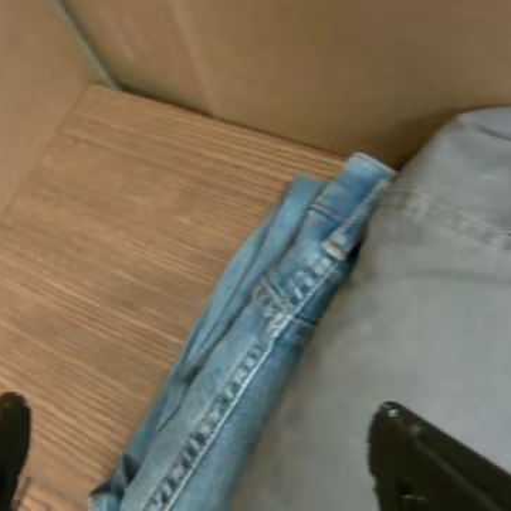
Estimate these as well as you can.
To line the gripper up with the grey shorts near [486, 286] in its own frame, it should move 12.2 cm to the right and 2.5 cm down.
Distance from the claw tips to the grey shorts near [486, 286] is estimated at 16.0 cm.
